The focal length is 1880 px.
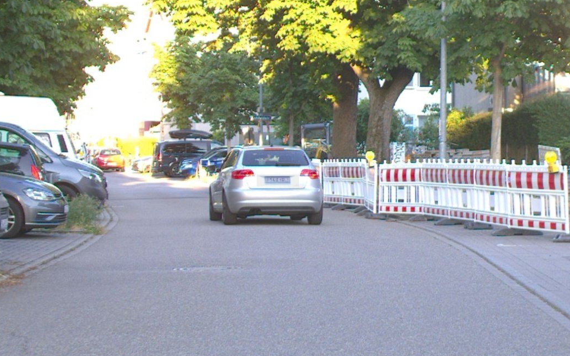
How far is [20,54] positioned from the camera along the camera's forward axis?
30.5m

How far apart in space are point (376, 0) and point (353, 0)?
106 centimetres

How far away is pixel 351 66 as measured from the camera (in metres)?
55.9

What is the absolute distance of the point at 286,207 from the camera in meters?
32.3

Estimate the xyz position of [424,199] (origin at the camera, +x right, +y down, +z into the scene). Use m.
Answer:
(2.73, 0.41, 36.60)

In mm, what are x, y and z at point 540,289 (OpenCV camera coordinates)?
(2655, 1154, 19528)

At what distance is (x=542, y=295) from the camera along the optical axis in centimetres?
1886

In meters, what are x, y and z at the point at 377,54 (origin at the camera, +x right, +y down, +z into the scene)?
(2.56, -3.42, 52.18)

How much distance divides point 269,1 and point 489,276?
37.2 meters

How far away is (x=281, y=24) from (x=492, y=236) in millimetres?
29125

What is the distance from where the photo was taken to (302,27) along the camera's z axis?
5253 cm

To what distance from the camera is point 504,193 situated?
3080 cm

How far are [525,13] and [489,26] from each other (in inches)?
70.8

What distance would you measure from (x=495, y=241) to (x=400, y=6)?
25.0 metres

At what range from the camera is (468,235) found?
98.0 feet

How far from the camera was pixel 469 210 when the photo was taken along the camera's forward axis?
33.3 meters

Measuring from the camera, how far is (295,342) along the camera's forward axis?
14.0 m
